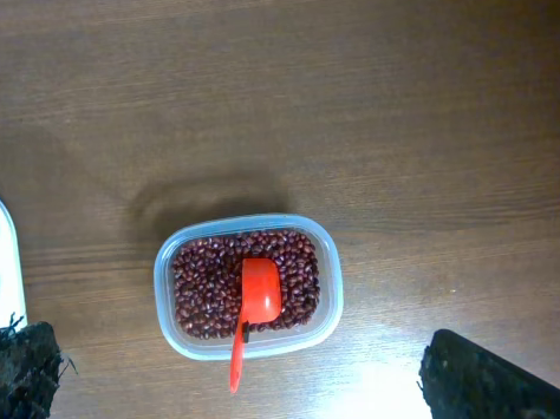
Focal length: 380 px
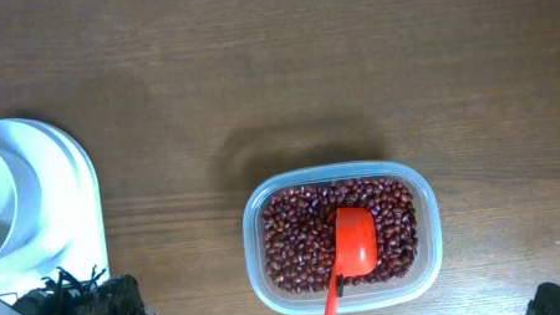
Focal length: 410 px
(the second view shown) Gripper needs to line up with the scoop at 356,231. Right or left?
Right.

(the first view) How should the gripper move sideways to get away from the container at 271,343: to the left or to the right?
Left.

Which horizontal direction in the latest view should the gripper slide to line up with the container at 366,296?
Right.

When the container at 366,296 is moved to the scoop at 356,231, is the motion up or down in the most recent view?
Up.

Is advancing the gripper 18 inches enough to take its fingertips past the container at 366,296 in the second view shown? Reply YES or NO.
YES.

